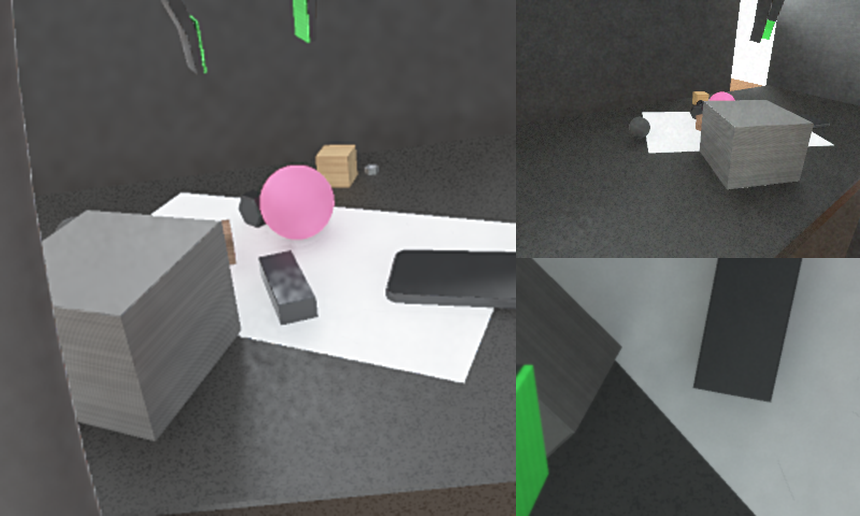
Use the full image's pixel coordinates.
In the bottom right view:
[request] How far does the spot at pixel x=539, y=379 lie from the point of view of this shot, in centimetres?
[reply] 23.8 centimetres
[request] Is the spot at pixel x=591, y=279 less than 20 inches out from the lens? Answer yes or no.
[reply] yes
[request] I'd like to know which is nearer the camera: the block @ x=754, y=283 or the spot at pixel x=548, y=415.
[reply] the spot at pixel x=548, y=415
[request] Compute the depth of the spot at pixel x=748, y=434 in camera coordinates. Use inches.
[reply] 12.8 inches
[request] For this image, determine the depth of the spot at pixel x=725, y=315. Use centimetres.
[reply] 29.2 centimetres
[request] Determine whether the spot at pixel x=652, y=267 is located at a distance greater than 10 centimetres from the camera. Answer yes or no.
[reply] yes
